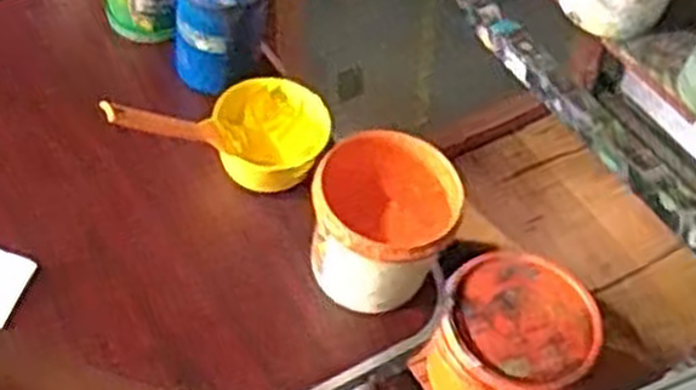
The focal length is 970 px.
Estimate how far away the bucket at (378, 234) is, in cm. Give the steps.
Edge pixels: (382, 130), (382, 314)
True size: about 16.8 cm
Size in pixels = 314 - 130 = 184 px
Depth = focal length * true size / size in pixels = 970 * 16.8 / 184 = 88.6 cm
